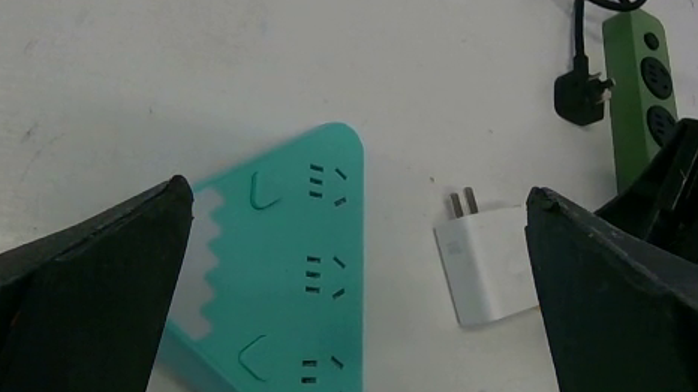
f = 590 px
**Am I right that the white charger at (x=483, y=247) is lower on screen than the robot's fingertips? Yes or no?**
Yes.

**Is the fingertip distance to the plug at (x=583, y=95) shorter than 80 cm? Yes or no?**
Yes

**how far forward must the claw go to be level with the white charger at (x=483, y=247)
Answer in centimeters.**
Around 7 cm forward.

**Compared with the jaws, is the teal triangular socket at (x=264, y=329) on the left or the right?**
For the teal triangular socket at (x=264, y=329), it's left.

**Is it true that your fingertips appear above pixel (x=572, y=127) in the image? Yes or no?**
No.

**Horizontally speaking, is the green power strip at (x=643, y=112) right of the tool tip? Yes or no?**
Yes

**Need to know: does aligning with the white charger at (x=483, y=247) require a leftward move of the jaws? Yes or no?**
No

